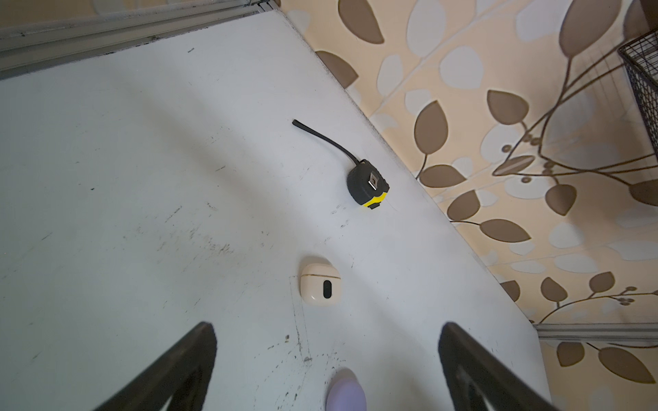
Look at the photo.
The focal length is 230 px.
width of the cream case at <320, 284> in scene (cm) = 5.1
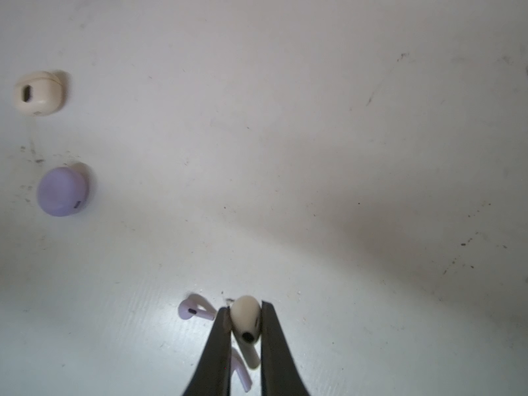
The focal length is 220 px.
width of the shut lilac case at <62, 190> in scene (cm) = 5.8
